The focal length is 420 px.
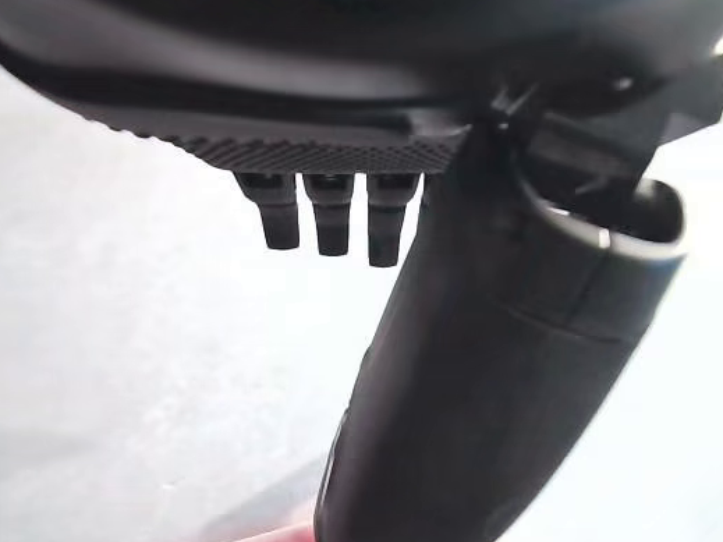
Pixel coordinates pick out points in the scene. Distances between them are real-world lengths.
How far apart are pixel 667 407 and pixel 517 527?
0.207 meters

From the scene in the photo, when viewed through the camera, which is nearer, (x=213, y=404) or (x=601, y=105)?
(x=601, y=105)

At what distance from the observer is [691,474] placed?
1.352 feet

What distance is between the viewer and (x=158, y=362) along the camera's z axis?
39.7 centimetres

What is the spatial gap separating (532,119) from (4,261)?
511 millimetres

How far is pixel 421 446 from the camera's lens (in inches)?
2.09

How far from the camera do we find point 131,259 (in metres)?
0.429

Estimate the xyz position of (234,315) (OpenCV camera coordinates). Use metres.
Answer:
(-0.126, 0.045, 0.423)

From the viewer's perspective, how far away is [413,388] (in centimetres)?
5.2

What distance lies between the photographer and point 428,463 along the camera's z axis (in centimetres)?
5.4

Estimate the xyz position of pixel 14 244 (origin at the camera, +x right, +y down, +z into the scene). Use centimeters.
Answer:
(-33.3, -2.5, 41.7)

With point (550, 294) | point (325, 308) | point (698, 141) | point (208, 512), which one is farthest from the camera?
point (698, 141)

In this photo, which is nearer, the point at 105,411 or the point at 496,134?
the point at 496,134

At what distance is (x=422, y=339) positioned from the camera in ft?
0.166

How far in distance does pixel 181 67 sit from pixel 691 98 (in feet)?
0.183

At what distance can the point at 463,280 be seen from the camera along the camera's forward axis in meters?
0.047

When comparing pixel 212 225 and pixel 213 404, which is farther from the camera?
pixel 212 225

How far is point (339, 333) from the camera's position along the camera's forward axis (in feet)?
1.417

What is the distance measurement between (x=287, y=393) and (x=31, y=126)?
396 millimetres

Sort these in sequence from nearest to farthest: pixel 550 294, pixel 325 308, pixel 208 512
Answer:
pixel 550 294
pixel 208 512
pixel 325 308

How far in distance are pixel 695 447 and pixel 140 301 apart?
0.584 m

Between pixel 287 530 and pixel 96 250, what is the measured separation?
0.319 m

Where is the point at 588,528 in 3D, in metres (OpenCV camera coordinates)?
(0.221, 0.251, 0.394)
